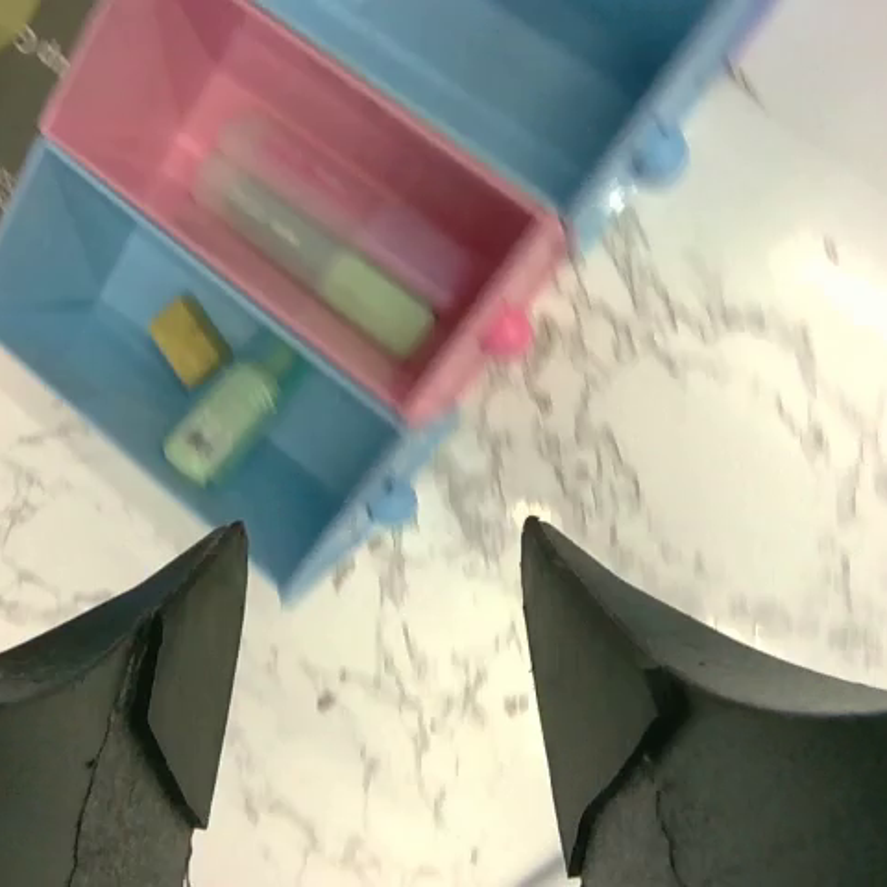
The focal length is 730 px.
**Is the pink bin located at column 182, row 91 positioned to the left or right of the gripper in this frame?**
left

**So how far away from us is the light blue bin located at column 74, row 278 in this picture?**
approx. 30.6 cm

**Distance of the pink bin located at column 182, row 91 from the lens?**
approx. 29.0 cm

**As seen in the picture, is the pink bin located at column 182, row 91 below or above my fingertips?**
above

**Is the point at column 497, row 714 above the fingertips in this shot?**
no

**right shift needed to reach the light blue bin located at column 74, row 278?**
no

